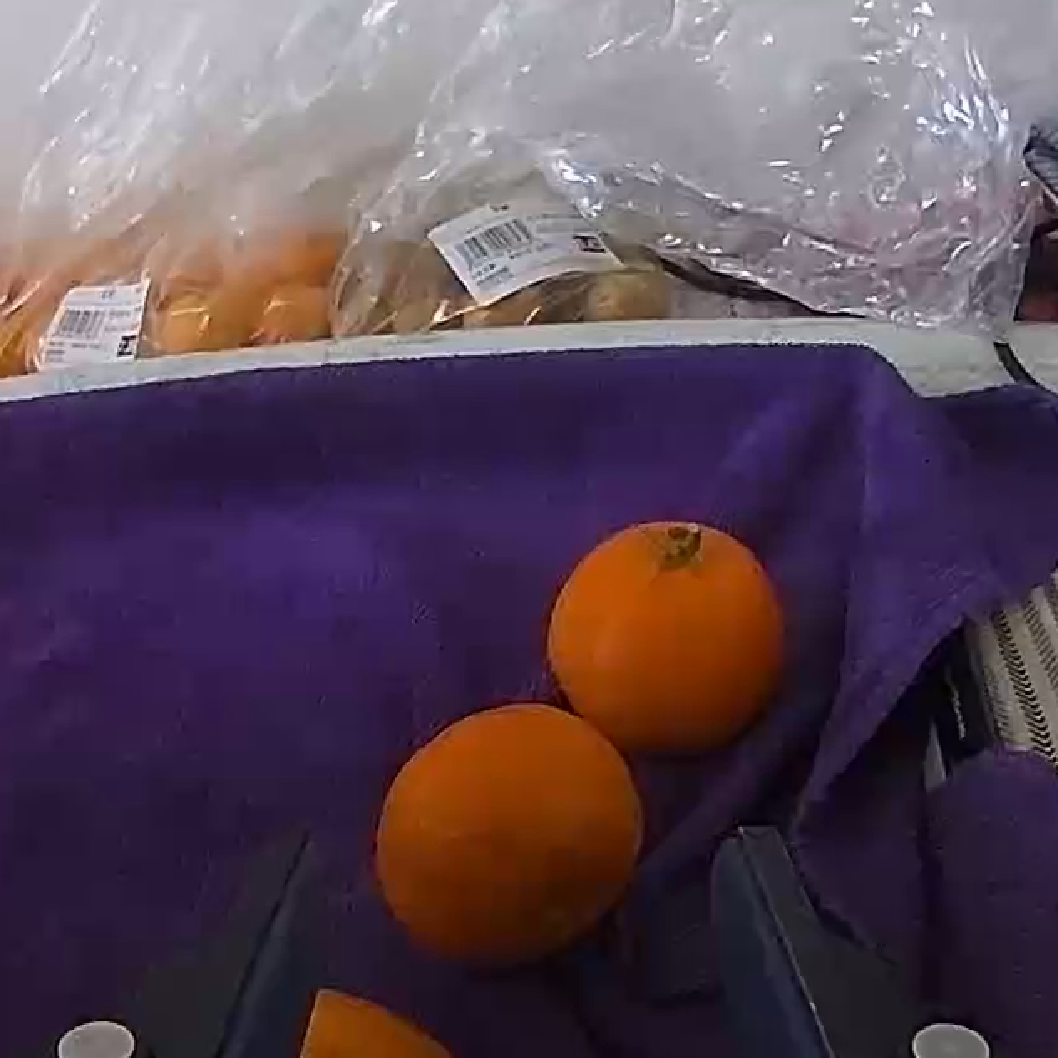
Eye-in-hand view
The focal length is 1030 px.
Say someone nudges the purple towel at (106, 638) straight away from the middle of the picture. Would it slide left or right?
left
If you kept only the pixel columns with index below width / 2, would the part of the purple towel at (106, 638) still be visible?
yes
